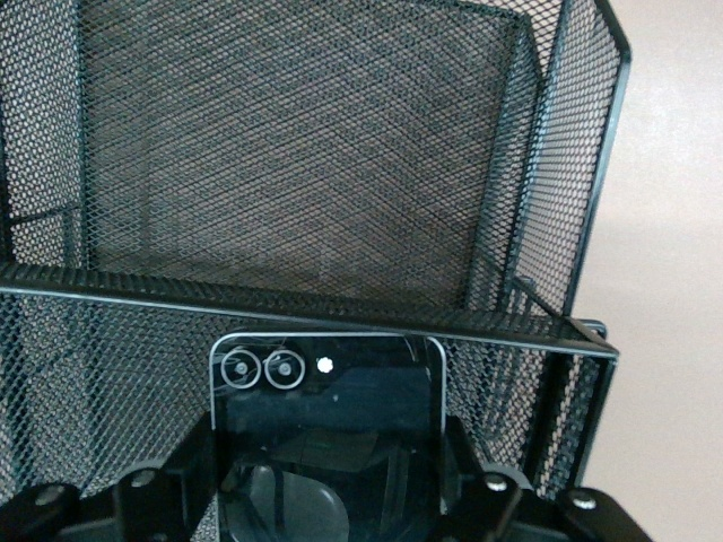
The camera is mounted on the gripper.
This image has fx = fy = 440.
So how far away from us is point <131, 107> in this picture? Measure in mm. about 247mm
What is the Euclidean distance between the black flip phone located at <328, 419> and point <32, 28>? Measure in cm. about 23.2cm
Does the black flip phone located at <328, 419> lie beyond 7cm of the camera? yep
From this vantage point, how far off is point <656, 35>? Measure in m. about 0.246m
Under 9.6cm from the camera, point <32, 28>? nope
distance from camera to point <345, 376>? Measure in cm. about 14.0cm
